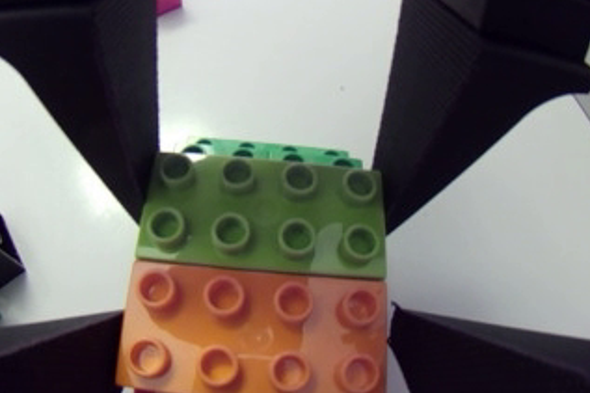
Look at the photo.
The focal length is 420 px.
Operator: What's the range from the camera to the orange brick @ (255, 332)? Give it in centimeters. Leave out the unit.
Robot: 9.3
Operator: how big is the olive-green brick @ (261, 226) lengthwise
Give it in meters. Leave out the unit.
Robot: 0.062
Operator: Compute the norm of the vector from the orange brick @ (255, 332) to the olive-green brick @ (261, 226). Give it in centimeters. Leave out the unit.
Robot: 2.6
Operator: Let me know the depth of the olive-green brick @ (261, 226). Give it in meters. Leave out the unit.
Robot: 0.104
